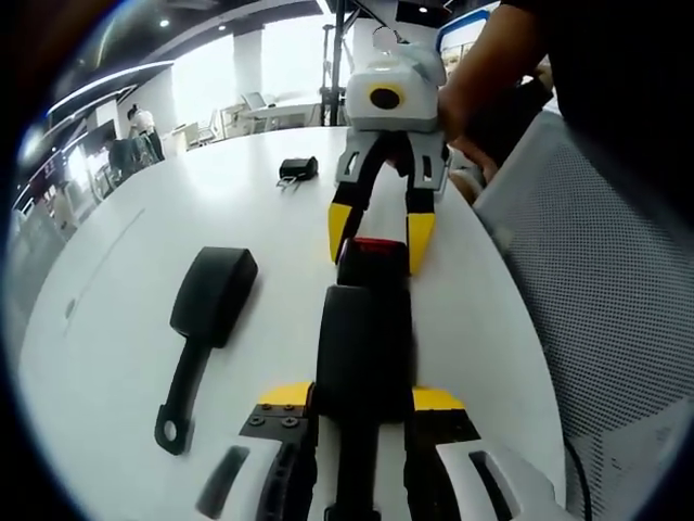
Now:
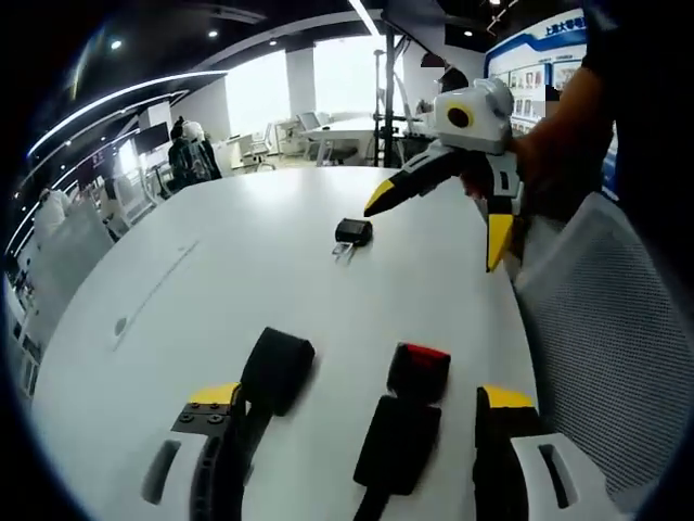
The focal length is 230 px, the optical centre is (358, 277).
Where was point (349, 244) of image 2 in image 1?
[293, 178]
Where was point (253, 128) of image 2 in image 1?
[199, 117]
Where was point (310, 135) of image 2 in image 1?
[256, 113]
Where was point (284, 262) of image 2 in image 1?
[227, 203]
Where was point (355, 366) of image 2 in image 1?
[304, 280]
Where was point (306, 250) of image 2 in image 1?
[249, 190]
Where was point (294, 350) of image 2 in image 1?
[232, 260]
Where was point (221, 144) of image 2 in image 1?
[167, 136]
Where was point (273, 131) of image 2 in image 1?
[219, 117]
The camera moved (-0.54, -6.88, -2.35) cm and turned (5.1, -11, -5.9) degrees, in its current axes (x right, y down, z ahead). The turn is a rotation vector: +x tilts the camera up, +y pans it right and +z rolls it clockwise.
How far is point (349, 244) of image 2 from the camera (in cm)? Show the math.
In image 1: (293, 178)
Lens distortion: too large to triangulate
Estimated depth ≈ 34.6 cm
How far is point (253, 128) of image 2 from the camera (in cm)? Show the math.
In image 1: (199, 117)
Lens distortion: too large to triangulate
Estimated depth ≈ 384.8 cm
